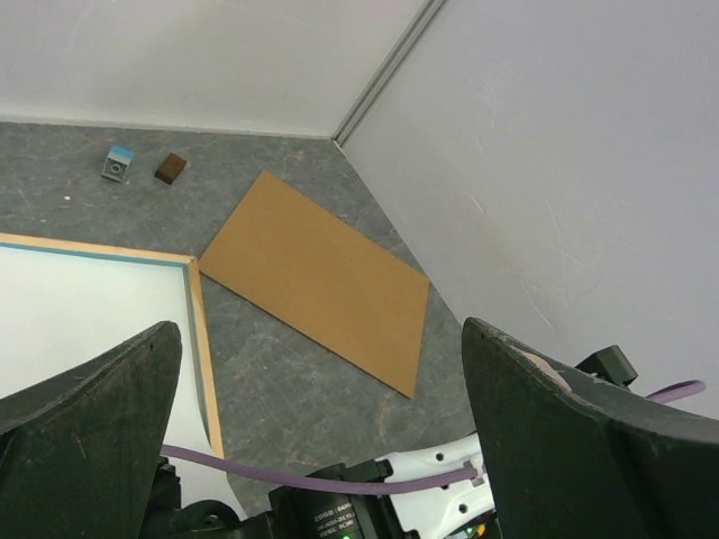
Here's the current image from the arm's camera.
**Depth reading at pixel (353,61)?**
Roughly 40 inches from the viewpoint.

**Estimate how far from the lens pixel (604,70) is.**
I'd estimate 32 inches.

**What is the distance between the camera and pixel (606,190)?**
Roughly 33 inches from the viewpoint.

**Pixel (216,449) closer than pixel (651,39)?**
yes

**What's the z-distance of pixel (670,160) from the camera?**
That's 30 inches.

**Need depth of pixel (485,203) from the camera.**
I'd say 38 inches.

